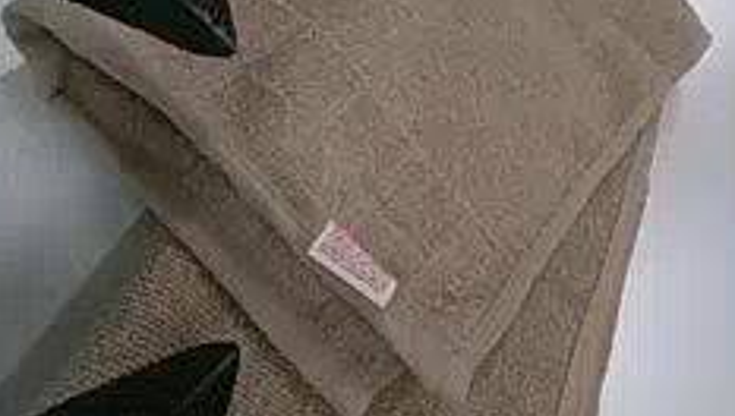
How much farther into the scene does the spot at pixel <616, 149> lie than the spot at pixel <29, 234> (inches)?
Approx. 4.0 inches.
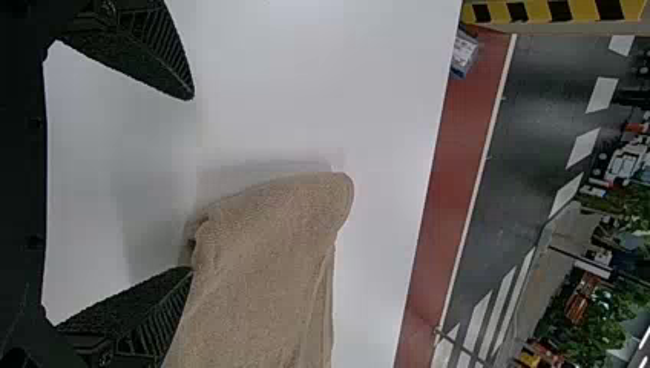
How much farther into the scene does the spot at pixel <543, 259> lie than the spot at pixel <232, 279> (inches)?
Approx. 250.5 inches.
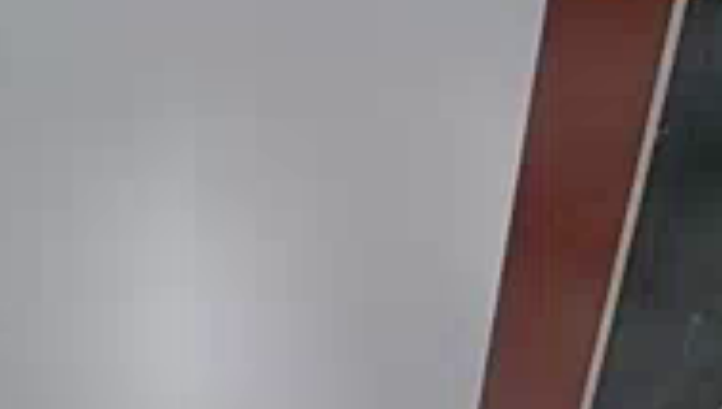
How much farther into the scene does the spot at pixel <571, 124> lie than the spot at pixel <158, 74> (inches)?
Approx. 86.0 inches.
